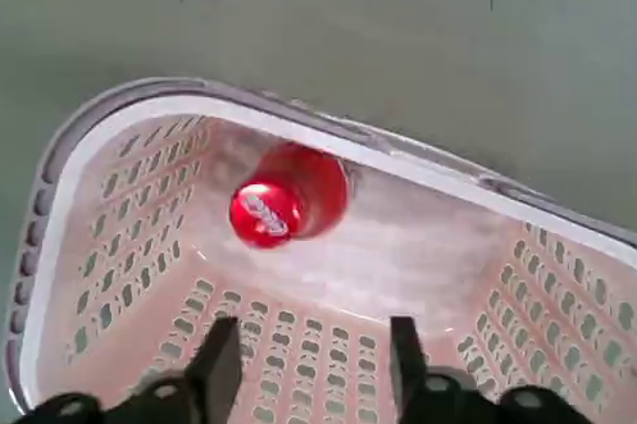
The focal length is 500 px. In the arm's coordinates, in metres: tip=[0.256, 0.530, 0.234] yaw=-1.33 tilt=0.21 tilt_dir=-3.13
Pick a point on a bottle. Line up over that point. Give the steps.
Bottle: at (294, 197)
Where the gripper would land: (343, 168)
Gap right in the picture ≈ -0.021 m
Gap up in the picture ≈ 0.006 m, after correcting for the viewing angle (in raw pixels, the point is below the landing spot)
Picture right, in the arm's axes = (cos(yaw), sin(yaw)) = (cos(-1.33), sin(-1.33)) = (0.238, -0.971)
Picture up, in the arm's axes = (-sin(yaw), cos(yaw)) = (0.971, 0.238)
Move = gap right × picture right + gap up × picture up = -0.021 × (0.238, -0.971) + 0.006 × (0.971, 0.238) = (0.001, 0.022) m
New position = tip + move = (0.256, 0.530) + (0.001, 0.022) = (0.257, 0.552) m
Length of the move = √(0.001² + 0.022²) = 0.022 m
Lined up before moving (within 0.02 m)? 0.022 ≥ 0.02, so no
